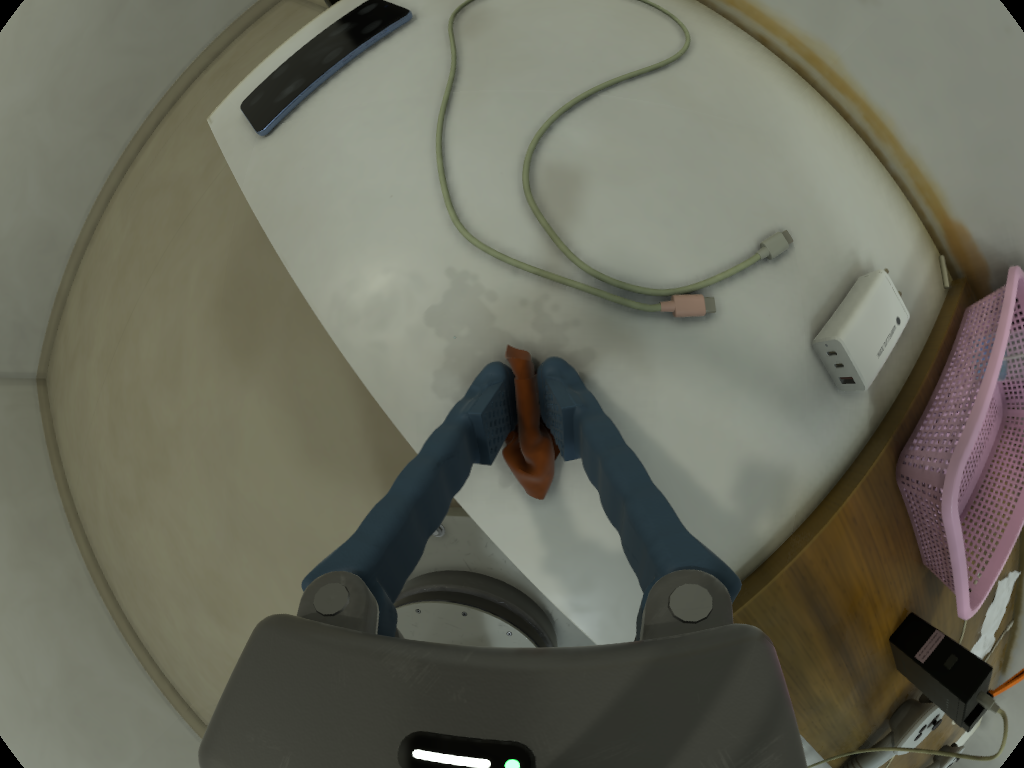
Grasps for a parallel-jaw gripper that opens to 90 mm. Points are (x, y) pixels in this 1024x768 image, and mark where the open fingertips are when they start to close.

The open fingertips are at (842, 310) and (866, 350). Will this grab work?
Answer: No

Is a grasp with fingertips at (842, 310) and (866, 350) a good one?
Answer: No

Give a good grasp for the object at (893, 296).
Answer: [[821, 279], [881, 378]]

